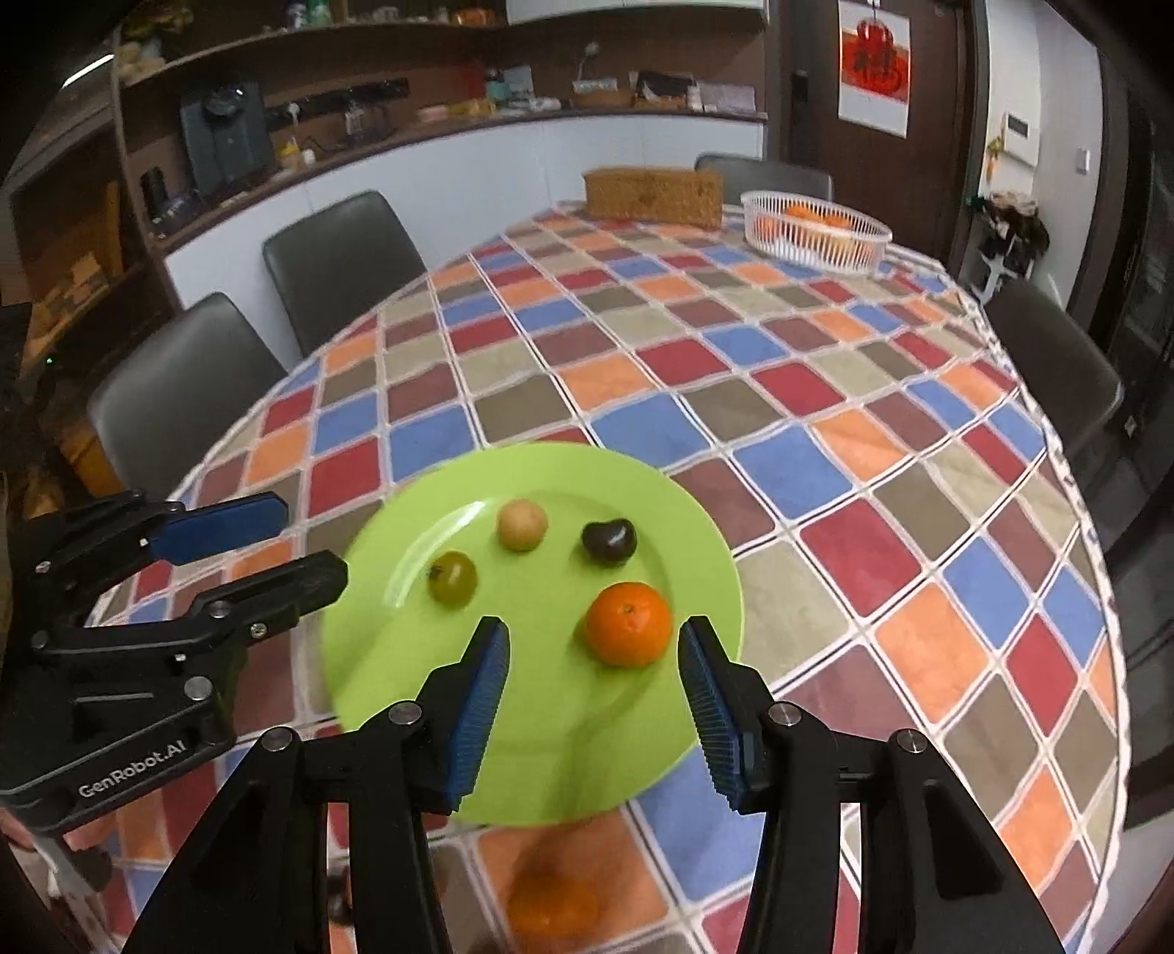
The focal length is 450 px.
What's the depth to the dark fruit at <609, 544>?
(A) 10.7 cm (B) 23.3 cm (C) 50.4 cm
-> (B) 23.3 cm
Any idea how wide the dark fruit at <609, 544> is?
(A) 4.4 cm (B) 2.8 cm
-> (B) 2.8 cm
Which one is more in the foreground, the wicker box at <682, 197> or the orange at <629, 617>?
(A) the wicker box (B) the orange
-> (B) the orange
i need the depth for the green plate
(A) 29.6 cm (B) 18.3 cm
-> (B) 18.3 cm
